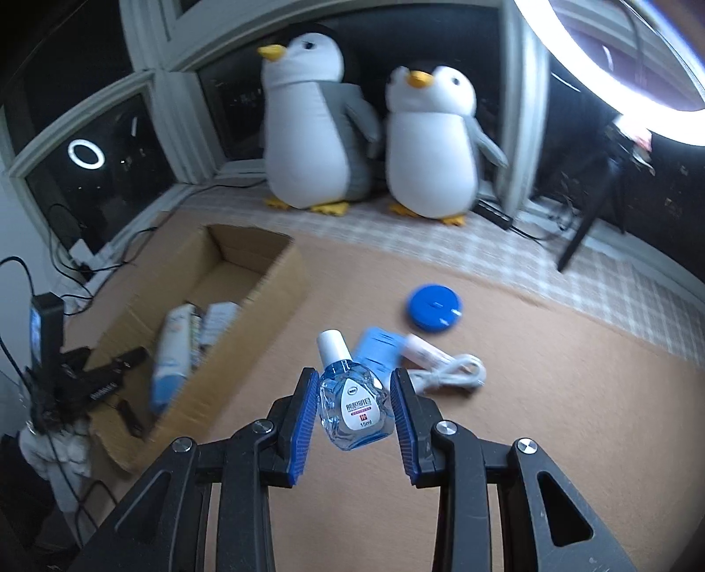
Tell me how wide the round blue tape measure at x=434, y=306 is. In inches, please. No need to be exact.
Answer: 2in
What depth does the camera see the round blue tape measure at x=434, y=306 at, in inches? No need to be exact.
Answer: 10in
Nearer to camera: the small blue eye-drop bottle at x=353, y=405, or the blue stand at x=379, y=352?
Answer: the small blue eye-drop bottle
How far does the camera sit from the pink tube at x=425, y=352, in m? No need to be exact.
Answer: 0.21m
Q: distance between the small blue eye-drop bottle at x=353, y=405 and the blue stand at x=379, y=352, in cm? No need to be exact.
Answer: 12cm
